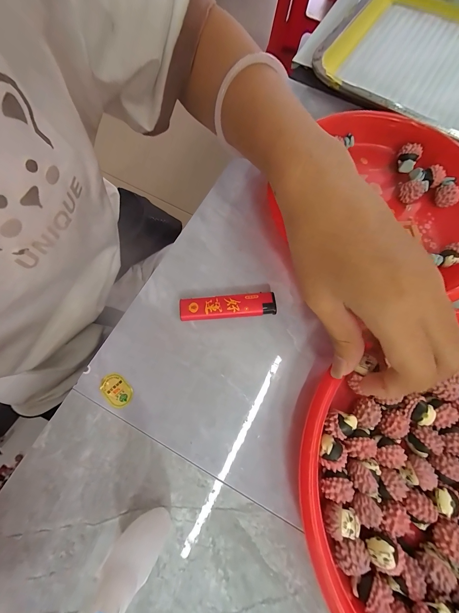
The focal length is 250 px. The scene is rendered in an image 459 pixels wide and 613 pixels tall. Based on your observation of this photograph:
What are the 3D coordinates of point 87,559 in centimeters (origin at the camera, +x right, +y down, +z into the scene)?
(-9.1, 16.2, 16.2)

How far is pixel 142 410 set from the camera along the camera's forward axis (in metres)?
0.189

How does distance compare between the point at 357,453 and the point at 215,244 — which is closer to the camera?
the point at 357,453

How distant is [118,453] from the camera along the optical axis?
0.179 m

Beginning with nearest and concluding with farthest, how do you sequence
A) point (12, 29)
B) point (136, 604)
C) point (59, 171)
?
point (12, 29) < point (136, 604) < point (59, 171)

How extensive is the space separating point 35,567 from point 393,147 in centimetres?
45.2

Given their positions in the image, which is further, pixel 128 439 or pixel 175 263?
pixel 175 263

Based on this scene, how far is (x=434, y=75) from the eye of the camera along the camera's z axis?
0.960ft

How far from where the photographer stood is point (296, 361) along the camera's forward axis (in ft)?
0.666

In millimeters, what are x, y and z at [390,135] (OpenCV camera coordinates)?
(164, -174, 257)

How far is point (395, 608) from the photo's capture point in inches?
5.79

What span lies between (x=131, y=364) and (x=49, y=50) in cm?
20.5

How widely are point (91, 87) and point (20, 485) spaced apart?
0.288 m

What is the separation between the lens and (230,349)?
0.205 metres

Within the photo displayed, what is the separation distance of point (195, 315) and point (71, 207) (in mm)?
137

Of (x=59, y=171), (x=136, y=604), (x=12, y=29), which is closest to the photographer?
(x=12, y=29)

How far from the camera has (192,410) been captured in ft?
0.623

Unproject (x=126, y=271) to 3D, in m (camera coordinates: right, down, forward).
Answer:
(-0.145, -0.050, 0.355)

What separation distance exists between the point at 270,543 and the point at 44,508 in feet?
0.500

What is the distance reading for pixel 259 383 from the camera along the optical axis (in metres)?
0.197

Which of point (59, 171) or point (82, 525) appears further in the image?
point (59, 171)

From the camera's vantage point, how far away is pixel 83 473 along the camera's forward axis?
0.175 meters

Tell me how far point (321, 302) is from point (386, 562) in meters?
0.158
